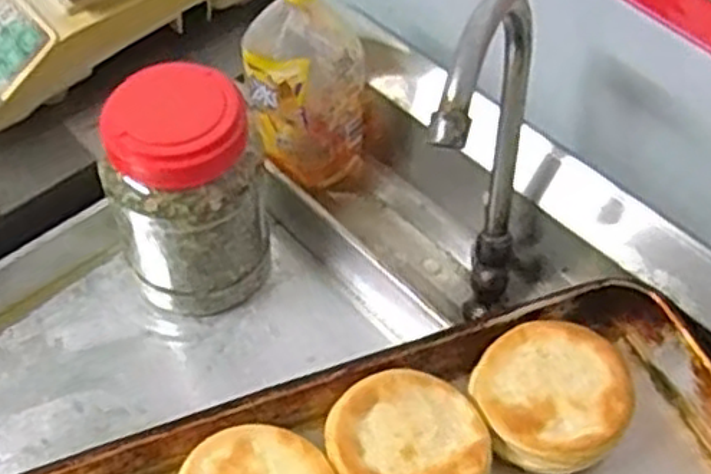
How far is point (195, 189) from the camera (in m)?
0.620
